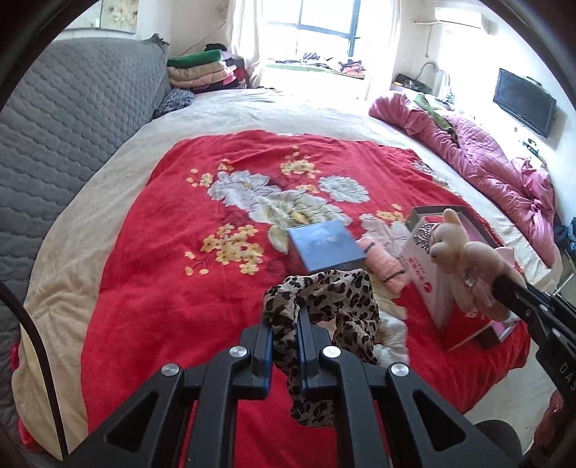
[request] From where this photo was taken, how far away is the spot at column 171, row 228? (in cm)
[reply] About 33 centimeters.
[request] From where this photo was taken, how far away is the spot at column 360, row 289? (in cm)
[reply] About 14 centimeters.
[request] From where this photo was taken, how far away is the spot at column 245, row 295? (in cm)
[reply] About 27 centimeters.
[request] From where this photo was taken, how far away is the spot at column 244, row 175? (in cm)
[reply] About 46 centimeters.
